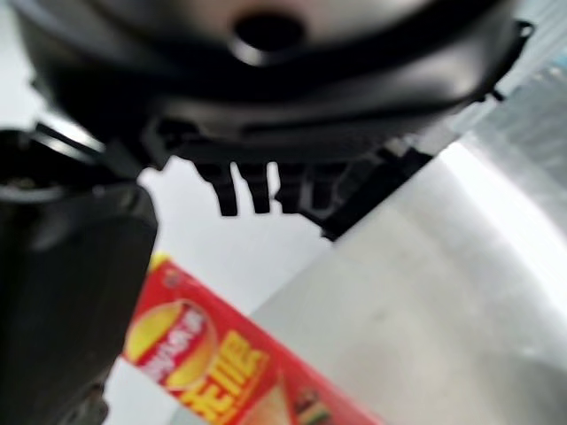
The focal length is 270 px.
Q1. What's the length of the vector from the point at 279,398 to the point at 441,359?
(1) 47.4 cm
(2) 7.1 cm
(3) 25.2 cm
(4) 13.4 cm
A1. 4

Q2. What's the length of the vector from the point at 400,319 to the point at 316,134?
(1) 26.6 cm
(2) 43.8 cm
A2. 1

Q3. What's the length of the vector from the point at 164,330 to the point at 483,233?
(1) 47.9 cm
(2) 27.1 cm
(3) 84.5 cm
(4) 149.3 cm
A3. 2

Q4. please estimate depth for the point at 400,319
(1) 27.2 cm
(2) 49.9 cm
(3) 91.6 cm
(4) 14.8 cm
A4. 1

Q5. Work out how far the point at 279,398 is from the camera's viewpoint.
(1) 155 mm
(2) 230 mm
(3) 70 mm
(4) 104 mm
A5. 1

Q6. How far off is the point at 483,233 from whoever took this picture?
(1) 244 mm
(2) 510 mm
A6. 1

